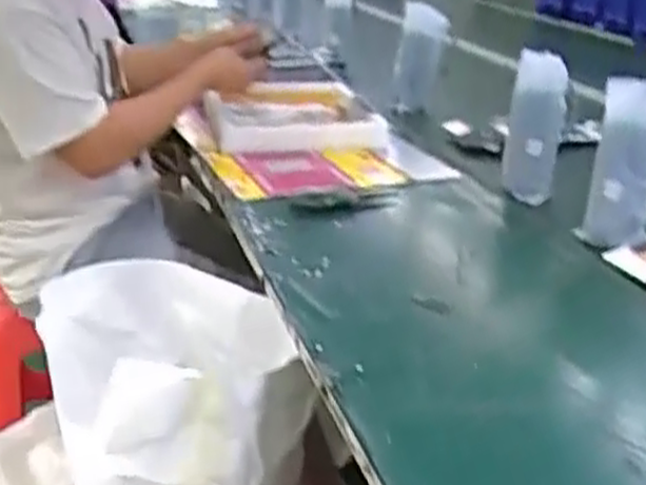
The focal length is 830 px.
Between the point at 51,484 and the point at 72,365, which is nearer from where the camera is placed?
the point at 51,484

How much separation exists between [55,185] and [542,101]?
0.773 m

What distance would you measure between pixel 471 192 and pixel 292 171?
0.925ft

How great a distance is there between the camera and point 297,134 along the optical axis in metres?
1.509

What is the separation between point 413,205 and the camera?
1286 millimetres

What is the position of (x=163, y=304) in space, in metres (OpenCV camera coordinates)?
(-0.231, 0.089, 1.191)

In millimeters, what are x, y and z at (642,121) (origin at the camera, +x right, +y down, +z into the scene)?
(404, -152, 1064)

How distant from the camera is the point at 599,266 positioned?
106.6cm

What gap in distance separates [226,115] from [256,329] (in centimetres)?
47.1

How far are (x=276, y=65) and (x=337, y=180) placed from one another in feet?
1.524

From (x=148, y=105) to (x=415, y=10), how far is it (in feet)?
2.049

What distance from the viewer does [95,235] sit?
1443mm

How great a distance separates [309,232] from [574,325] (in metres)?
0.370

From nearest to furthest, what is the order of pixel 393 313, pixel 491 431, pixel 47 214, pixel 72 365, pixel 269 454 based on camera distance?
1. pixel 491 431
2. pixel 393 313
3. pixel 269 454
4. pixel 72 365
5. pixel 47 214

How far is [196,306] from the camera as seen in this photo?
46.87 inches

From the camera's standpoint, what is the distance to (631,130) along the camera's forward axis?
1.060m

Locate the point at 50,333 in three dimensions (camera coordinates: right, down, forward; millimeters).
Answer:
(-402, 134, 1205)

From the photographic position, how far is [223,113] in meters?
1.499

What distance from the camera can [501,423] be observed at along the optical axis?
677mm

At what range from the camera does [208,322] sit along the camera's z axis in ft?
3.952

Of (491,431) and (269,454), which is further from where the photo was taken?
(269,454)

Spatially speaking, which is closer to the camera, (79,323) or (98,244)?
(79,323)

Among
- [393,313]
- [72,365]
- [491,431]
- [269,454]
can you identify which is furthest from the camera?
[72,365]
